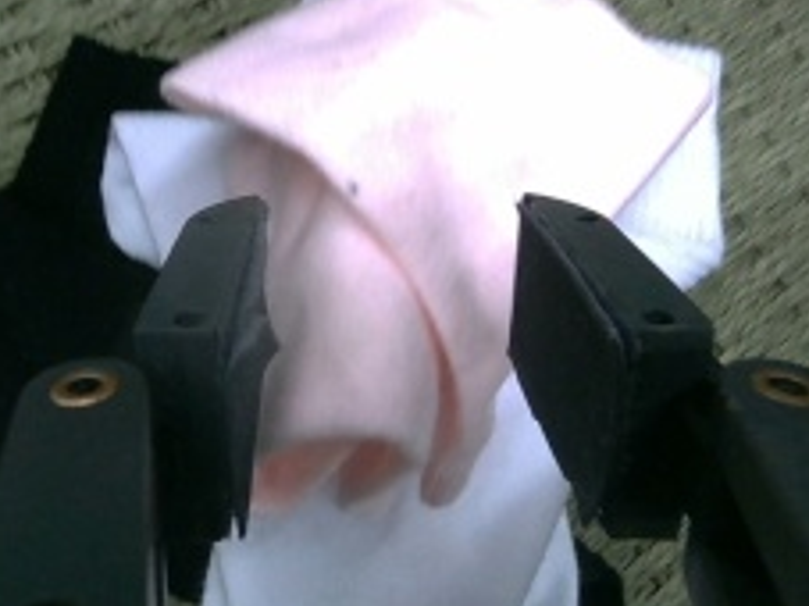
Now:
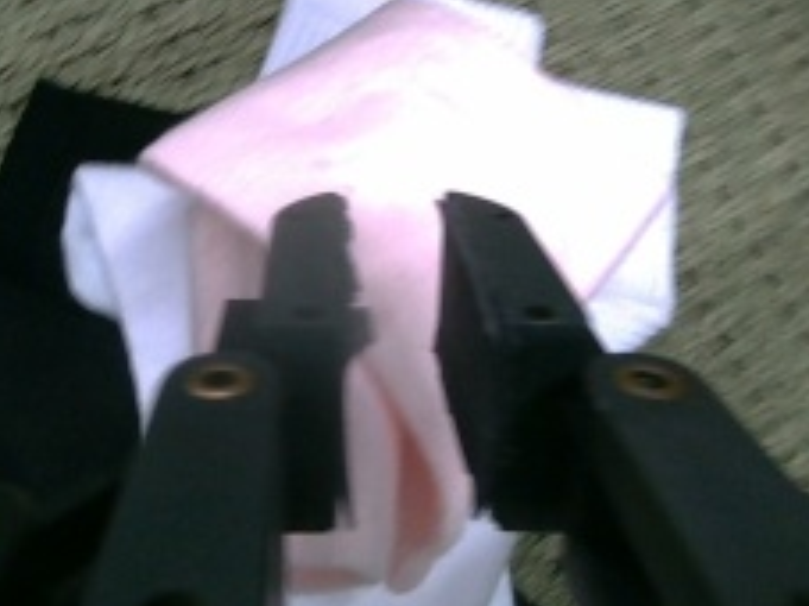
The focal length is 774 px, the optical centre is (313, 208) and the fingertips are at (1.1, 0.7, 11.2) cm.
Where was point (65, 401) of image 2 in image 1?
[109, 345]
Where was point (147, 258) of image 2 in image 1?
[185, 200]
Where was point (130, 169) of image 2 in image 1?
[166, 113]
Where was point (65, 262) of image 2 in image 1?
[106, 210]
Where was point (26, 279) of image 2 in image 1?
[68, 223]
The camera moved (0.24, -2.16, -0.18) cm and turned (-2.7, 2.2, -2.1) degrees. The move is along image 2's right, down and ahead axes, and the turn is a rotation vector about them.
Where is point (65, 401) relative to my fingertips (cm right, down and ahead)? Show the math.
Match in image 1: (109, 345)
Lens distortion: small
Without the rotation = (109, 345) rotated by (2.7, -2.2, 2.1) degrees = (74, 301)
Disparity in y = 301 - 401 = -100 px
Pixels from centre = 301 - 208 = 93 px
Depth = (focal length · move down - pixels from centre · move ahead) / disparity = (774 · (-2.16) - 93 · (-0.18)) / (-100) = (-1671.84 - (-16.74)) / (-100) = -1655.1 / (-100) = 16.6 cm
Right of the camera = (x - centre x) · depth / focal length = (65 - 313) · 16.6 / 774 = -5.3 cm
Down from the camera = (y - centre y) · depth / focal length = (401 - 208) · 16.6 / 774 = 4.1 cm
Offset = (right, down, depth) - fingertips = (-5.3, 4.1, 16.6) - (1.1, 0.7, 11.2) = (-6.4, 3.4, 5.4) cm
Between the fingers? no
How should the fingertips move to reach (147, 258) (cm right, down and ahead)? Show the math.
Match in image 1: (185, 200)
Lens distortion: small
Without the rotation = (185, 200) rotated by (2.7, -2.2, 2.1) degrees = (155, 158)
Disparity in y = 158 - 258 = -100 px
Pixels from centre = 158 - 208 = -50 px
Depth = (focal length · move down - pixels from centre · move ahead) / disparity = (774 · (-2.16) - (-50) · (-0.18)) / (-100) = (-1671.84 - 9) / (-100) = -1680.84 / (-100) = 16.8 cm
Right of the camera = (x - centre x) · depth / focal length = (147 - 313) · 16.8 / 774 = -3.6 cm
Down from the camera = (y - centre y) · depth / focal length = (258 - 208) · 16.8 / 774 = 1.1 cm
Offset = (right, down, depth) - fingertips = (-3.6, 1.1, 16.8) - (1.1, 0.7, 11.2) = (-4.7, 0.4, 5.6) cm
Between the fingers? no
